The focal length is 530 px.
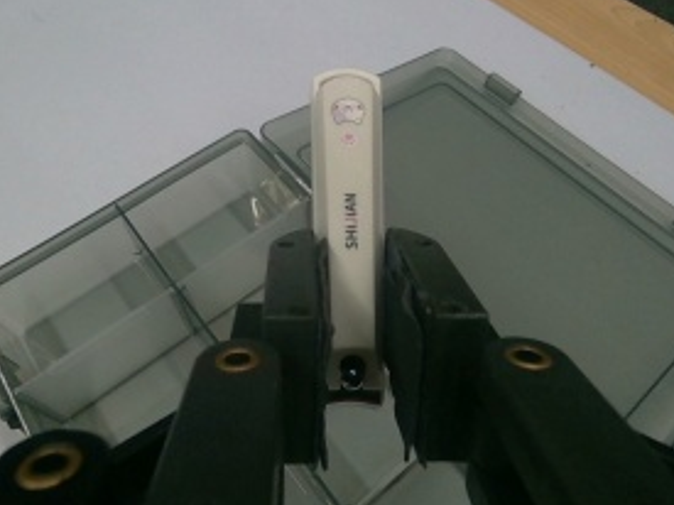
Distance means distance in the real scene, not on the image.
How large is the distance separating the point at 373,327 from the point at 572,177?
21.3cm

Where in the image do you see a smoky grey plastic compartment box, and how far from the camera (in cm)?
[140,278], 23.9 cm

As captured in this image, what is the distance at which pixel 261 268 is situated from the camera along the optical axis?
0.744 feet

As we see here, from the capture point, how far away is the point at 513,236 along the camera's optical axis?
0.252 metres

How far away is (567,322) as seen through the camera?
0.231m

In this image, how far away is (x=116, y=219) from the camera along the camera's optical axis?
8.45 inches

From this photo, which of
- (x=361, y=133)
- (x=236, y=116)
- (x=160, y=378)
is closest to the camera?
(x=361, y=133)

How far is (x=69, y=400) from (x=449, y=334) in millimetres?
175

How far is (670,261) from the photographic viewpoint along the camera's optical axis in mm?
249

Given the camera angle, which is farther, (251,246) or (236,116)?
(236,116)

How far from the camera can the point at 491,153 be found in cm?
27.6

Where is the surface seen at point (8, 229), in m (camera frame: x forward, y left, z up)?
(0.251, 0.161, 0.011)

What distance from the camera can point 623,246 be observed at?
0.252 metres

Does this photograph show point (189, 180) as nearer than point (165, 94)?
Yes

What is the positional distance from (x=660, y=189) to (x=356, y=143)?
239 mm

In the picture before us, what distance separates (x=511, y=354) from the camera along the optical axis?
7.2 cm

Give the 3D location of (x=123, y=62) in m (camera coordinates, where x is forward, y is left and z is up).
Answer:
(0.313, 0.130, 0.116)

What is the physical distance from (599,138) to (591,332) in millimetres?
117
